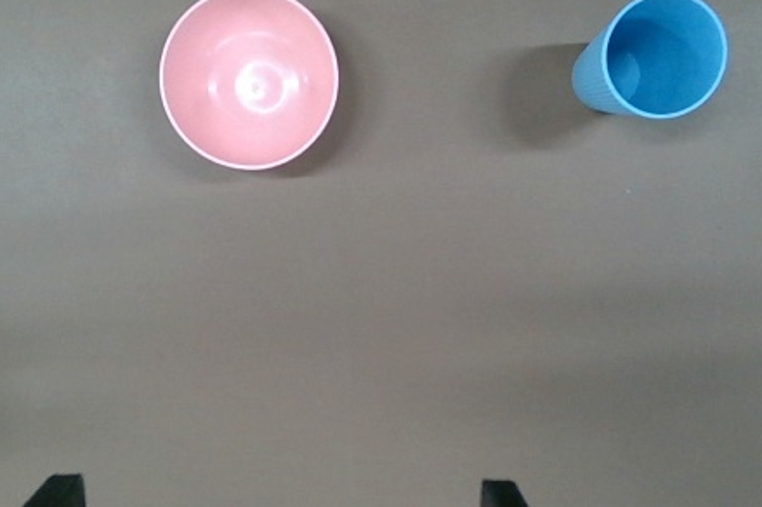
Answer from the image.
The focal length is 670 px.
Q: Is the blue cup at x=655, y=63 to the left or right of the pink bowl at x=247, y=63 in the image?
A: right
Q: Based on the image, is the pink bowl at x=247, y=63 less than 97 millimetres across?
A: no
